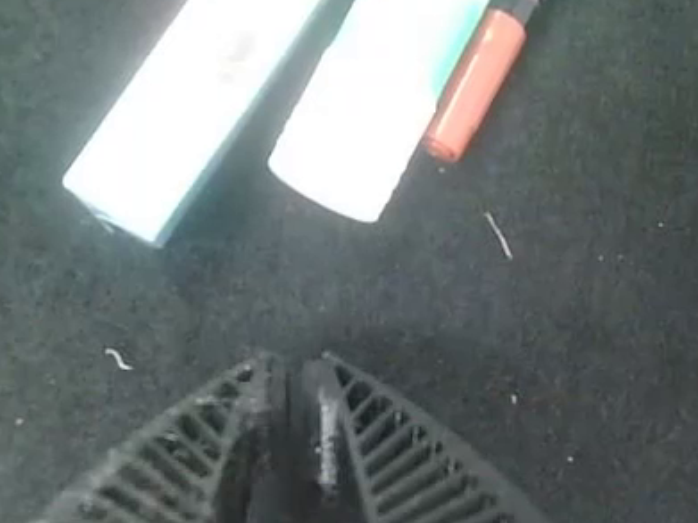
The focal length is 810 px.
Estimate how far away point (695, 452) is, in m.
0.152
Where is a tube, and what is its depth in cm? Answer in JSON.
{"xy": [395, 43], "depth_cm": 13.1}
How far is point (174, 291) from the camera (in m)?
0.138
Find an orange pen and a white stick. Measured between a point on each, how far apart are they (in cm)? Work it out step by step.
Orange pen: pixel (520, 8), depth ≈ 14.4 cm
White stick: pixel (216, 63), depth ≈ 12.6 cm
Offset across the image ≈ 5.3 cm
Depth offset = 14.4 − 12.6 = 1.8 cm
Total distance = √(offset across the image² + depth offset²) = √(5.3² + 1.8²) = 5.6 cm
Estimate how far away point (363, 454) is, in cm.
11.0
